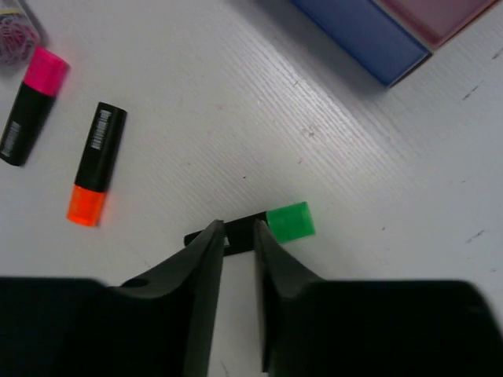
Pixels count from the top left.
Is the orange highlighter located at <95, 172> to your left, gripper-wise? (Y/N)
Answer:
Y
Side of the pink-capped highlighter located at <41, 86> with respect to the end effector: left or right?
Answer:
Left
Along the approach axis only, how far from the fingertips to the orange highlighter located at <95, 172> (cm)?
Answer:
9.2cm
